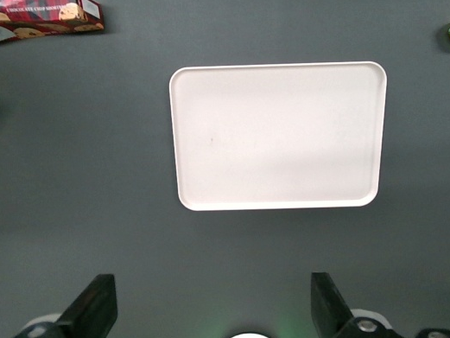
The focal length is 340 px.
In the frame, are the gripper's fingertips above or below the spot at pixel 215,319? Above
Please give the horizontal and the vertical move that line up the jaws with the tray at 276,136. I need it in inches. 3.4 inches right and 1.4 inches up
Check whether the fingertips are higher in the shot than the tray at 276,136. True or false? False
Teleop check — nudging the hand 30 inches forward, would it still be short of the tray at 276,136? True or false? False
